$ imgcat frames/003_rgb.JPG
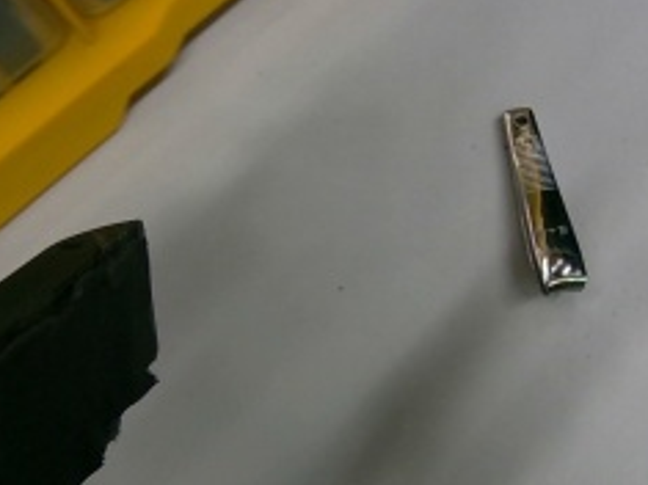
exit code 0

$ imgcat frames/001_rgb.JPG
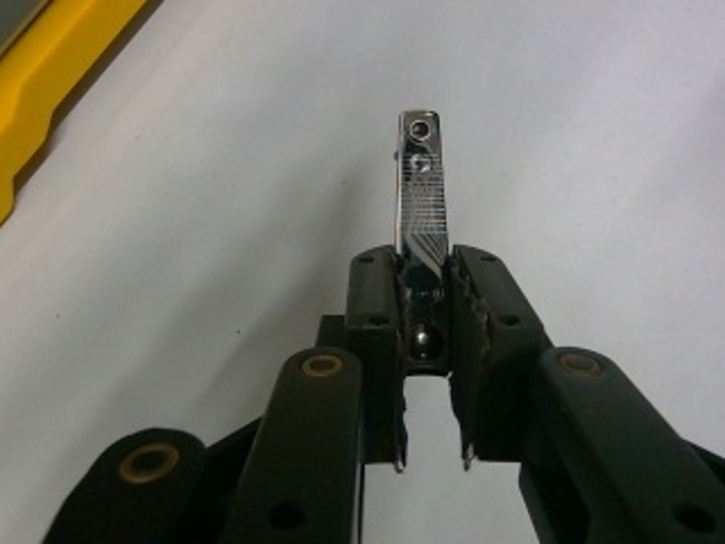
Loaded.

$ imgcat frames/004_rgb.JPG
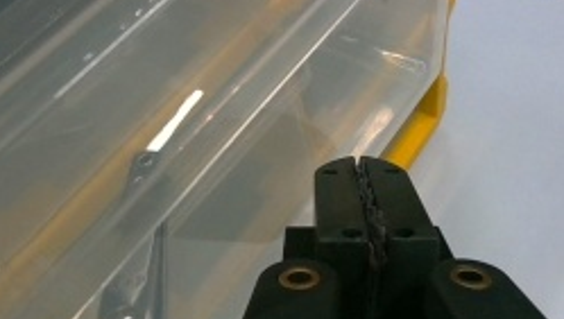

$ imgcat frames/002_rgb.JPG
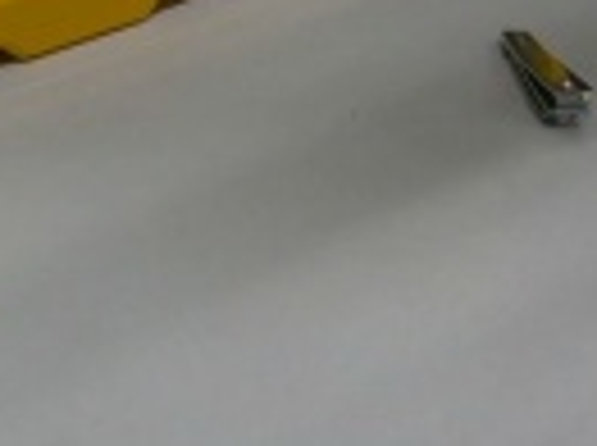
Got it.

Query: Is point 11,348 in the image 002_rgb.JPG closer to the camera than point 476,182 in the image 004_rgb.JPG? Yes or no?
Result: Yes
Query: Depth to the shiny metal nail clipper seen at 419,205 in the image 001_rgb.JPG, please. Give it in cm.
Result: 9.0 cm
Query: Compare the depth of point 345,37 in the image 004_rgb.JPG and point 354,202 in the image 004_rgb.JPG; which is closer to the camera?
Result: Point 354,202 in the image 004_rgb.JPG
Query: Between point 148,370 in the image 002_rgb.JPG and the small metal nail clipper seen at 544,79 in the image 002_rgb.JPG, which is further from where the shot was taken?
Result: The small metal nail clipper seen at 544,79 in the image 002_rgb.JPG
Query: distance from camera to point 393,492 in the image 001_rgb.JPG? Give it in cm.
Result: 14.5 cm
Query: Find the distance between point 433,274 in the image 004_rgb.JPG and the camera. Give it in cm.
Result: 7.4 cm
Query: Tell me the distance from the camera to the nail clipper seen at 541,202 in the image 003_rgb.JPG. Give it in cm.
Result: 15.9 cm
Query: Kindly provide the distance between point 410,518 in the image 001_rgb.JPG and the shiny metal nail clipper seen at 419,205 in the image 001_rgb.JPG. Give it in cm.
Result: 10.0 cm
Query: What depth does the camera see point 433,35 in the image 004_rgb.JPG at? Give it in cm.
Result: 29.1 cm
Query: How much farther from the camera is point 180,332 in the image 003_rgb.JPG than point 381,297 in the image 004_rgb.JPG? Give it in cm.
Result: 9.3 cm
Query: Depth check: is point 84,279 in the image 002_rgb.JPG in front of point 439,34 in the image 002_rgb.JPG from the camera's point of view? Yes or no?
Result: Yes
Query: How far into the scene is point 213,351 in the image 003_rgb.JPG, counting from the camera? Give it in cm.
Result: 17.0 cm
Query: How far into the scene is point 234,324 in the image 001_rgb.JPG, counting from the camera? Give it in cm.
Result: 15.5 cm
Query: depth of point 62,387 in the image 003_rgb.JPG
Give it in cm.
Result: 7.3 cm
